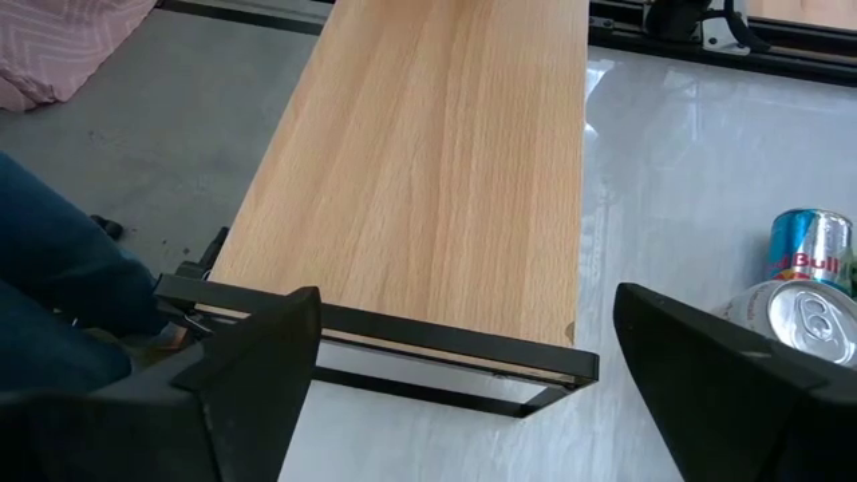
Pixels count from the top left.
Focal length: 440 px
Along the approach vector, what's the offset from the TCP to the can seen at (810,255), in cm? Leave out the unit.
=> 22
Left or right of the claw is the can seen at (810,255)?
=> right
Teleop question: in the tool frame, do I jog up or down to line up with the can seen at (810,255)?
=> down
